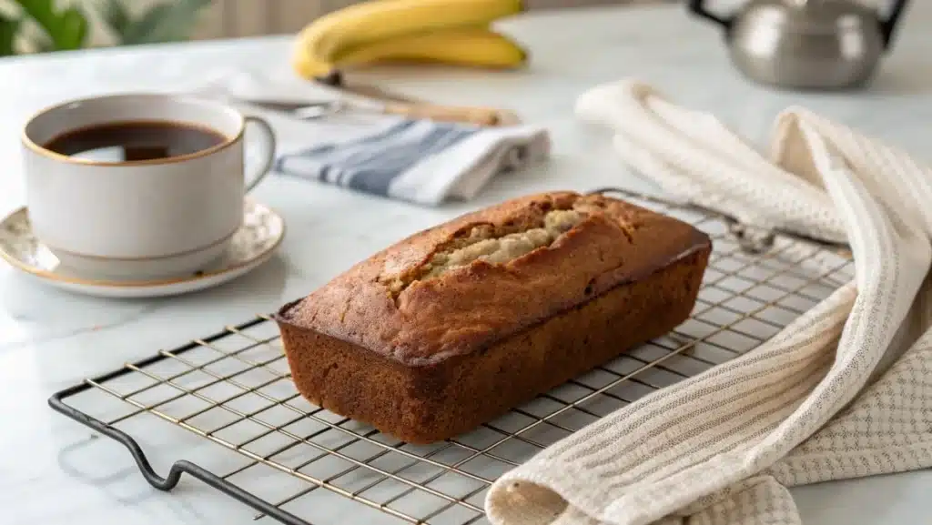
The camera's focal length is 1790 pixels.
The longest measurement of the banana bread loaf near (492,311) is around 19.0cm.
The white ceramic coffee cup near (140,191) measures 9.1cm across.
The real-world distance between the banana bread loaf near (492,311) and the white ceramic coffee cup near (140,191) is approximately 20.7cm.
